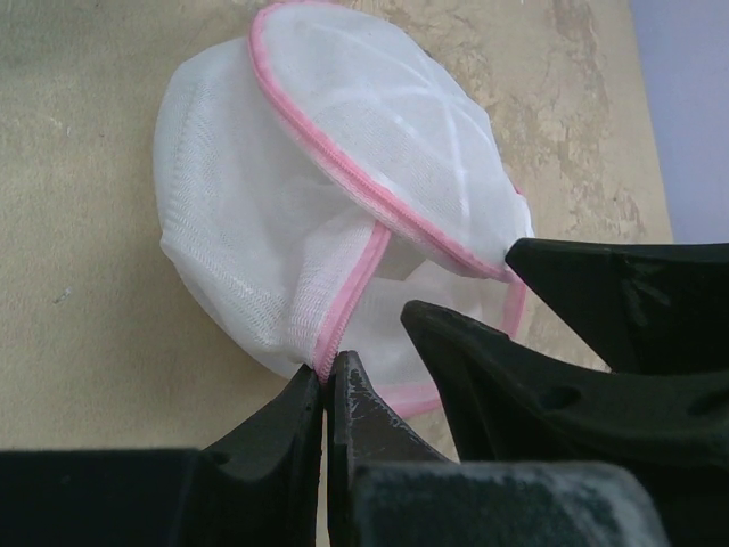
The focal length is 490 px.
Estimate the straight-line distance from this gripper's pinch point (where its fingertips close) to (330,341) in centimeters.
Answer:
2.6

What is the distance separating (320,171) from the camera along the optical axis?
0.495 ft

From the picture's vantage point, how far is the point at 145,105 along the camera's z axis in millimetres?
190

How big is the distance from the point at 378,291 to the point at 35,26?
0.155 metres

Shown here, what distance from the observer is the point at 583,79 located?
1.449 ft

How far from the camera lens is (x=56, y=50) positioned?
0.172 metres

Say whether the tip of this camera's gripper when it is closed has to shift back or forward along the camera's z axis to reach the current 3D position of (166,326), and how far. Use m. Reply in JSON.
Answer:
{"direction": "forward", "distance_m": 0.039}

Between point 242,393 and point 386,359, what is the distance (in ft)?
0.210

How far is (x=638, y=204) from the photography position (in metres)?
0.490

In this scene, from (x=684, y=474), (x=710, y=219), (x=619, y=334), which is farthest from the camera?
(x=710, y=219)

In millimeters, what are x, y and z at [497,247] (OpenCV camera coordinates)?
(51, -10, 188)

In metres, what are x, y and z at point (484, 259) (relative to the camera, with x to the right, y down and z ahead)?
(0.044, -0.005, 0.181)

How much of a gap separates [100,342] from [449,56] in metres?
0.266

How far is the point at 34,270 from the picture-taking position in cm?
16.1

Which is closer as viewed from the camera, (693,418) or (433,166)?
(693,418)

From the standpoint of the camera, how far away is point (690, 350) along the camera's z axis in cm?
14.4

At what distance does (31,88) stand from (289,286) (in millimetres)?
120

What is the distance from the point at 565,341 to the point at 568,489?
0.368 m

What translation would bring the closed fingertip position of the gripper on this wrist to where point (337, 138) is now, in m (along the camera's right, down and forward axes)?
(0.001, -0.069, 0.006)

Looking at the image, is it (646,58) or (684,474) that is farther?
(646,58)

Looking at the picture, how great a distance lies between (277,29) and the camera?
0.174m

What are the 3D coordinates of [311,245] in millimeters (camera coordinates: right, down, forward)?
(-15, -8, 140)

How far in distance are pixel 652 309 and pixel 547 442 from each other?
0.074 m

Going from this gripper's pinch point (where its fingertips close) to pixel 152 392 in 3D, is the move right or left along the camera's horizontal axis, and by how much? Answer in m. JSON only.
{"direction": "left", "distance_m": 0.070}

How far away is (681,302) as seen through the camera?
0.139m

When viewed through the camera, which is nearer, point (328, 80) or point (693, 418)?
point (693, 418)

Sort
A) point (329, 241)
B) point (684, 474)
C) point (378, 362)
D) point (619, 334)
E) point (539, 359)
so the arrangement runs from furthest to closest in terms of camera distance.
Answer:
point (378, 362) > point (619, 334) > point (329, 241) > point (539, 359) > point (684, 474)
